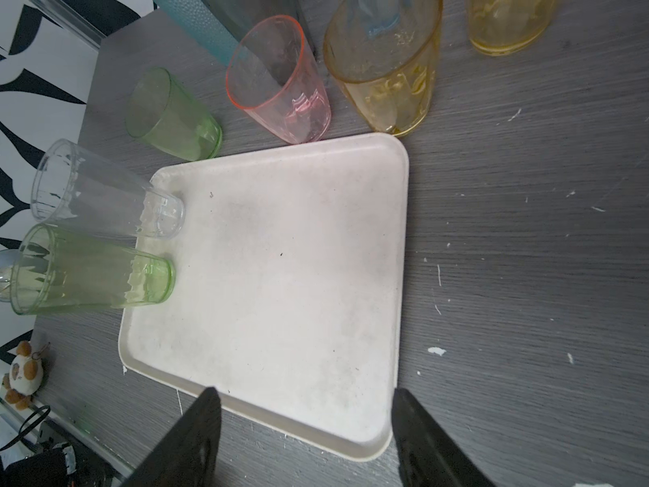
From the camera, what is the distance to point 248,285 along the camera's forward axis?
309mm

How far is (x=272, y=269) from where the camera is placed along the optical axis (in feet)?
0.982

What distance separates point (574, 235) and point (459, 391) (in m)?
0.134

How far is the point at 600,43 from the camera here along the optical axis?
0.712ft

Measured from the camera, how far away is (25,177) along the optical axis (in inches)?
20.75

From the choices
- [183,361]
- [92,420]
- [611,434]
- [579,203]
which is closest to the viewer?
[611,434]

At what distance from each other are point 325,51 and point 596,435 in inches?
12.03

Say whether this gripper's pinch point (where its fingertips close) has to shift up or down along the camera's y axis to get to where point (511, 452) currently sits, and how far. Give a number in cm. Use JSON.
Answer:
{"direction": "down", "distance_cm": 8.4}

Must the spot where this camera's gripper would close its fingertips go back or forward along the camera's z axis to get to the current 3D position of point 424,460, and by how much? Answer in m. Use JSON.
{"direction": "back", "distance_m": 0.022}

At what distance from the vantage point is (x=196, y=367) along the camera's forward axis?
321 mm

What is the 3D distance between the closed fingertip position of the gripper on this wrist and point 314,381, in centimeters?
18.0

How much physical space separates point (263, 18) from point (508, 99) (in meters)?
0.229

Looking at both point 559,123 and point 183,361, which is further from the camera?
point 183,361

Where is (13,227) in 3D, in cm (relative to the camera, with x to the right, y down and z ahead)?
(-63.0, -3.1, 51.9)

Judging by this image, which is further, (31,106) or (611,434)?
(31,106)

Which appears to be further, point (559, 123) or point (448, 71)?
point (448, 71)

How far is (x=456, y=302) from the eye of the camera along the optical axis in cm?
22.5

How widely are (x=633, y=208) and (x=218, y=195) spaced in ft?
1.262

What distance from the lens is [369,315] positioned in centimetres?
24.9

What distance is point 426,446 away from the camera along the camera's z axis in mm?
71

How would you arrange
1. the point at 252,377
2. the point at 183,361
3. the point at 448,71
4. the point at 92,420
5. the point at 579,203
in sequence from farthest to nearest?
the point at 92,420, the point at 183,361, the point at 252,377, the point at 448,71, the point at 579,203

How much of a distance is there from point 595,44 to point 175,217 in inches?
17.47

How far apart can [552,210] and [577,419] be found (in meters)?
0.132

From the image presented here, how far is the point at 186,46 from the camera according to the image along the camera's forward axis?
1.534ft

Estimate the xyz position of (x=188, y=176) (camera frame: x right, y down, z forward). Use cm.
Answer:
(-19.6, -9.0, 38.4)

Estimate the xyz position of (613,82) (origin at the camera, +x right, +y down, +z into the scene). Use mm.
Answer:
(210, -109, 209)

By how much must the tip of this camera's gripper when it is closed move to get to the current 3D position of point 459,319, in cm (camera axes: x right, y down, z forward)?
(11.1, 0.6, 12.8)
